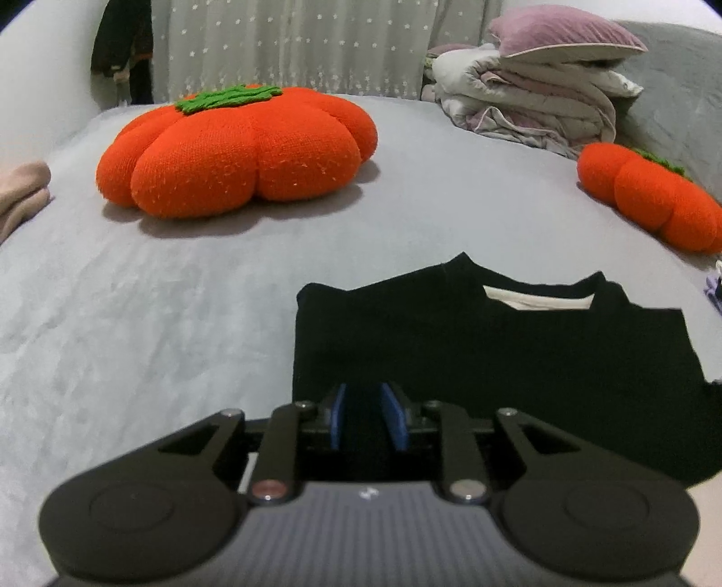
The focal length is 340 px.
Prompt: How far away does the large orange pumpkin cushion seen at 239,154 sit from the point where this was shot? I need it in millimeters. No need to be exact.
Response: about 275 millimeters

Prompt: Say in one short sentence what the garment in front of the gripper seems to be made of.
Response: It seems to be made of soft black fabric.

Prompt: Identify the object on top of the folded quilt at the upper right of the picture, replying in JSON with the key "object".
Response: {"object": "pinkish-purple pillow"}

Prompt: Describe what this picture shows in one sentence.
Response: A black gripper faces a bed with a grey cover, on which lie a black garment, two orange pumpkin-shaped cushions and a folded quilt with a pillow on top.

